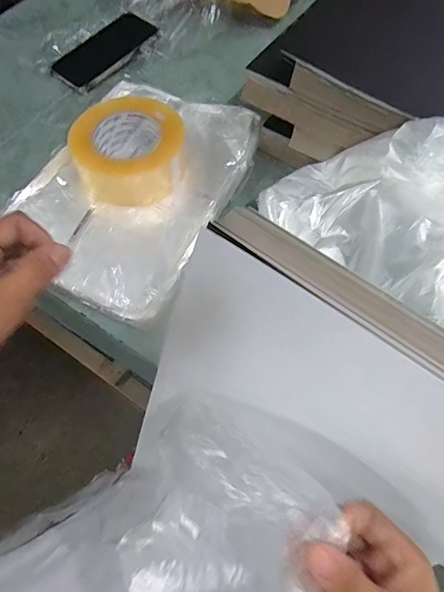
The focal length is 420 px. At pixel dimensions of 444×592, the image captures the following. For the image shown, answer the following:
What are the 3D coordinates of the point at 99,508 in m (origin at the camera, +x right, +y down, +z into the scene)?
(-0.121, 0.210, 0.409)

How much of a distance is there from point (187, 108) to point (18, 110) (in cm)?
25.6

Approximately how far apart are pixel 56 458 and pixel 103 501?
933mm

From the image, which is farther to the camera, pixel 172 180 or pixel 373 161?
pixel 172 180

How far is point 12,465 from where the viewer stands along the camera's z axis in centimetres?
122.6

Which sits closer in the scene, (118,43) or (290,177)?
(290,177)

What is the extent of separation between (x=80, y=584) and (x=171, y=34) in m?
0.73

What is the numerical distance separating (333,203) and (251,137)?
0.18 metres

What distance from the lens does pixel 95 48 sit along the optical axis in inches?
26.07

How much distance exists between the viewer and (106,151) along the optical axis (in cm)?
53.2

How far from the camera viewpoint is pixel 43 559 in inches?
12.26

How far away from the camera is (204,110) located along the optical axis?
56.6 cm

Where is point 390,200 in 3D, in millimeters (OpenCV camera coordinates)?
(153, -87, 384)

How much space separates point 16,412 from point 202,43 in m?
1.15

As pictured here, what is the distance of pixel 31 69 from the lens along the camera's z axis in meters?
0.66

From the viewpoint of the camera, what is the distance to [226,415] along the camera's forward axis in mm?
318

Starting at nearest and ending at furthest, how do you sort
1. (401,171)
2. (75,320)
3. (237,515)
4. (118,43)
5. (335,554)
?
(335,554) → (237,515) → (401,171) → (118,43) → (75,320)

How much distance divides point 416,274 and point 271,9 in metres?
0.57

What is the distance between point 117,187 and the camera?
1.670ft

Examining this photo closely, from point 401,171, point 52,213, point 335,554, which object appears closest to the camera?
point 335,554

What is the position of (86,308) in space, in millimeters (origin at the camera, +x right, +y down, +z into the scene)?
(-146, 13, 447)

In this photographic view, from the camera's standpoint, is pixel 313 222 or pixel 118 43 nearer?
pixel 313 222

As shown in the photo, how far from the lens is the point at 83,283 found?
0.45 metres
